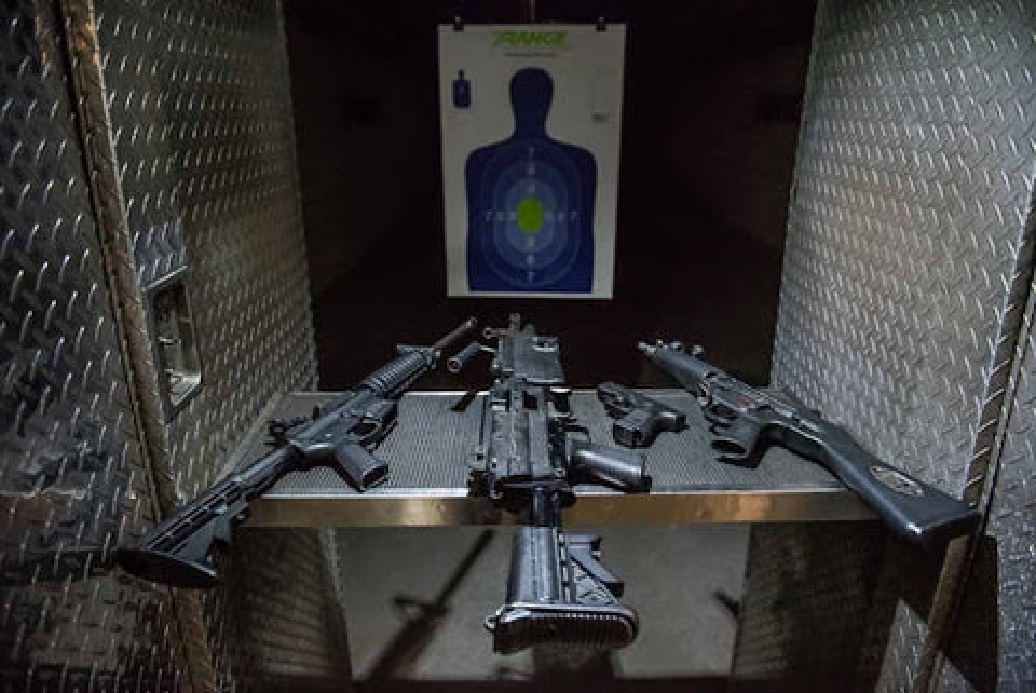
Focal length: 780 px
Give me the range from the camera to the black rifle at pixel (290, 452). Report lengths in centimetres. 117.5 cm or so.
